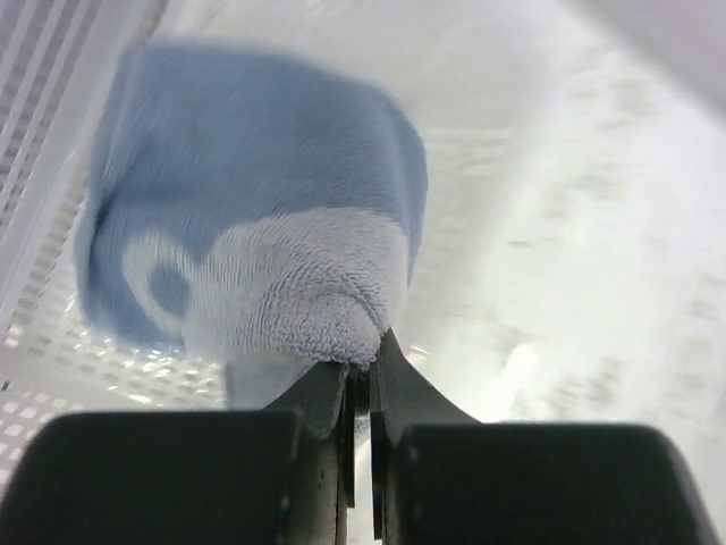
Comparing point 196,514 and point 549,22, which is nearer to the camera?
point 196,514

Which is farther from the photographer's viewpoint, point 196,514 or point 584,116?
point 584,116

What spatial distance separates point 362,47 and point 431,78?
58mm

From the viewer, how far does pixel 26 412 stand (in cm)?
30.9

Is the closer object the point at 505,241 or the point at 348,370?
the point at 348,370

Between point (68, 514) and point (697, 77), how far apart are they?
1.545 feet

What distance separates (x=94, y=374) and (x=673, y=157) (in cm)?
51.7

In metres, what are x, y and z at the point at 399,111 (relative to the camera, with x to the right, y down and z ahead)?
(0.023, -0.123, 0.336)

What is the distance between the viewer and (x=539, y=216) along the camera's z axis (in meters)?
0.381

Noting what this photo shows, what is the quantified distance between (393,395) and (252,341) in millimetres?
66

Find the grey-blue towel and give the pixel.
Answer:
(250, 227)

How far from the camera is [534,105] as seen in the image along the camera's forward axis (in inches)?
14.32

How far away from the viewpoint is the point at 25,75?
0.243 meters

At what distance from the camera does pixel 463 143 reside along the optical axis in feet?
1.162

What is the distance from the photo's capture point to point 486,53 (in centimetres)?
34.7

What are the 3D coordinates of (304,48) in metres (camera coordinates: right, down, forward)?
(-0.046, -0.161, 0.315)

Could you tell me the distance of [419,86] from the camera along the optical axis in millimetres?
338

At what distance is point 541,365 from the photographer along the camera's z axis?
1.336ft
